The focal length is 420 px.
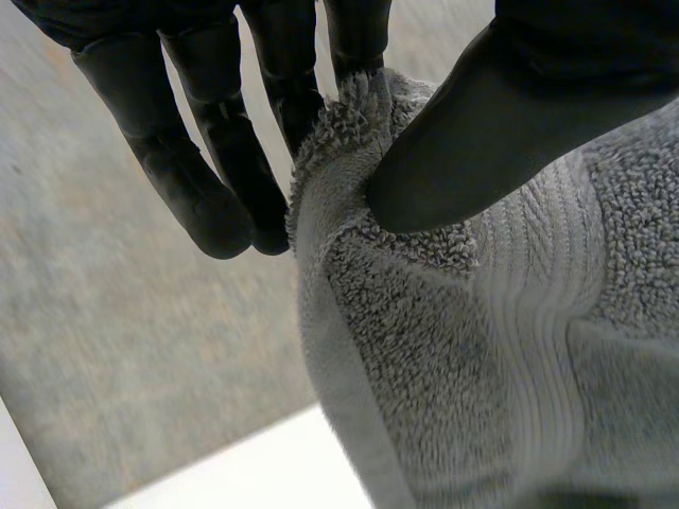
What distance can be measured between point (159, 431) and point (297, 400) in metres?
0.204

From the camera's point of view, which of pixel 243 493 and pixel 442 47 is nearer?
pixel 243 493

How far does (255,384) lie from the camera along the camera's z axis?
0.635 meters

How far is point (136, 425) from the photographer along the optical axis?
59.0 centimetres

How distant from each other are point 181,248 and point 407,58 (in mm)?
463

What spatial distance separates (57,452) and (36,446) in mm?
27

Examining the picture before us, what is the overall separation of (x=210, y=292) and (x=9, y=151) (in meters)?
0.310

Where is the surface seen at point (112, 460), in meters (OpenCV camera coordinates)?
(-0.321, 0.286, 0.582)

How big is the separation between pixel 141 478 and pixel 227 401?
15.7cm

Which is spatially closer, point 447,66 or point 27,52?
point 27,52

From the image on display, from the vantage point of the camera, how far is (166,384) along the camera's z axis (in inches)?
23.58

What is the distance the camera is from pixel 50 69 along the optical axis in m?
0.534

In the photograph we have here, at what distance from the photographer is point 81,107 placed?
1.797 feet

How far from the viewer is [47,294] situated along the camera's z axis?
1.811ft

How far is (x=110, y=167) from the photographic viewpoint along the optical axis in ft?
1.853

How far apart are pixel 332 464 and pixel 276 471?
0.078 metres

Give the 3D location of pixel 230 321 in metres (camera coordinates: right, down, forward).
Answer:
(-0.164, 0.095, 0.622)

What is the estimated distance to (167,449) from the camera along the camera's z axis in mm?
602

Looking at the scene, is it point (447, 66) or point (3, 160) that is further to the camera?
point (447, 66)

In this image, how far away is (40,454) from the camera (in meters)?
0.558

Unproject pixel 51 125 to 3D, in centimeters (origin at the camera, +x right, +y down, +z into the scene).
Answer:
(-37.7, -17.3, 53.8)
